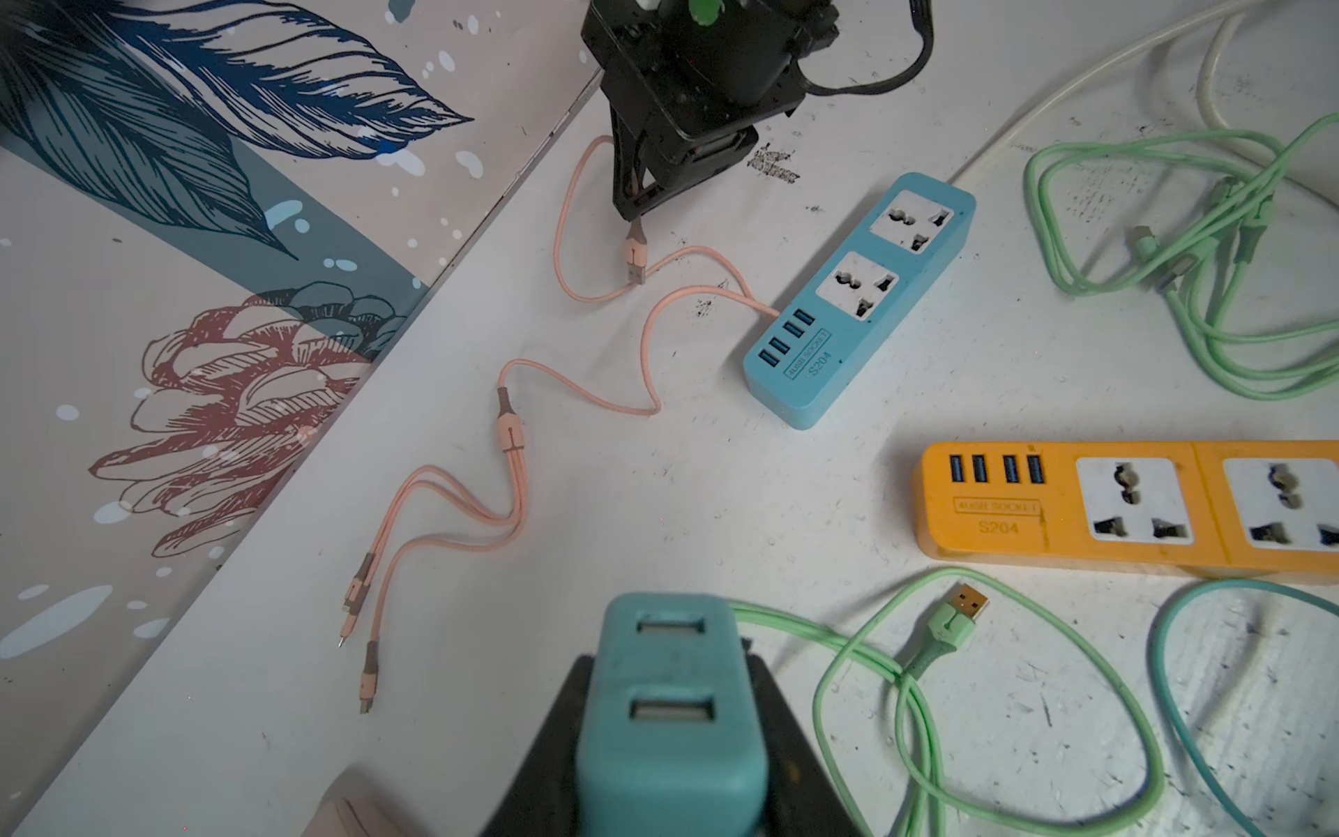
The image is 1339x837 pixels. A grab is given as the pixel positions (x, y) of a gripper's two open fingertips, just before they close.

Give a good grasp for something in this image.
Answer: [[782, 302], [884, 383]]

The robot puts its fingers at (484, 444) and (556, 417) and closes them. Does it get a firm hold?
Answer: Yes

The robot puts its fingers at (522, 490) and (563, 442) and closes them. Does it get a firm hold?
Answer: No

